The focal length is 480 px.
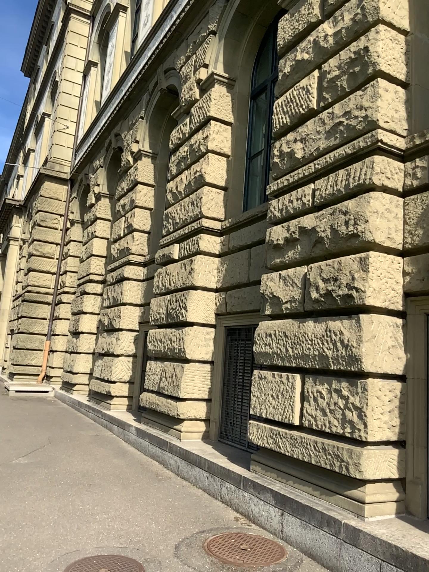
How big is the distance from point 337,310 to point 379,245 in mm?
641

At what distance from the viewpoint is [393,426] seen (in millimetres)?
3646

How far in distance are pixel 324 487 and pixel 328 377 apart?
868 mm

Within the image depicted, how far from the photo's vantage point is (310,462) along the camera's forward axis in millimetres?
4004

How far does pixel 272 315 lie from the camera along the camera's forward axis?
479 centimetres

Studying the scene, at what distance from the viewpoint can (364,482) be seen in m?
3.57

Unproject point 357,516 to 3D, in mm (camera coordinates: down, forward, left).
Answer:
(1715, 3457, -1044)

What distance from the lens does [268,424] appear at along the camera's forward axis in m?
4.55

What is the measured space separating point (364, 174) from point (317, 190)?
0.56 m

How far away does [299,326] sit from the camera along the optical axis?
434 cm

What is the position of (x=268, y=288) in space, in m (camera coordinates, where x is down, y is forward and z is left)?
(0.09, 4.85, -0.56)

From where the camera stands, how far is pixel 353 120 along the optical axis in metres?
4.30

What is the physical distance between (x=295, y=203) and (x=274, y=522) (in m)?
2.97

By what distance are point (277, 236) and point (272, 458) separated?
217cm

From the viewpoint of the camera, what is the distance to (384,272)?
12.6 feet

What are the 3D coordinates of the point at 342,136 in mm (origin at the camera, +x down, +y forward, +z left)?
(-1320, 4379, -1179)

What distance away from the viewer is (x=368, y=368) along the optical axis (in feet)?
12.1
